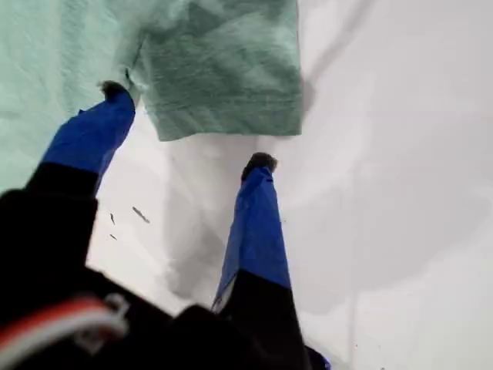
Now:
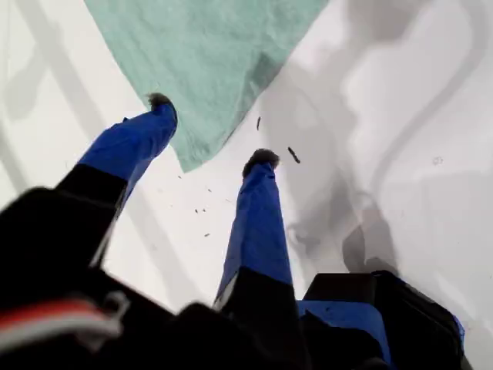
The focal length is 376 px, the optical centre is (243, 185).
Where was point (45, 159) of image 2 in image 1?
out of view
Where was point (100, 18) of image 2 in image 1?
out of view
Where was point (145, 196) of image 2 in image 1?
out of view
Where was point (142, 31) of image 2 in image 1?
out of view
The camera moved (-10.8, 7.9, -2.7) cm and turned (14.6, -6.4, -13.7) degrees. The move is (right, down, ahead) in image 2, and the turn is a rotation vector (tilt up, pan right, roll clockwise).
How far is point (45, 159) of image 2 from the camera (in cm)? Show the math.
Match in image 1: out of view, so can't triangulate
Estimated depth ≈ 41.2 cm
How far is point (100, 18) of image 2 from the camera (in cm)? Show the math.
Match in image 1: out of view, so can't triangulate
Estimated depth ≈ 34.4 cm
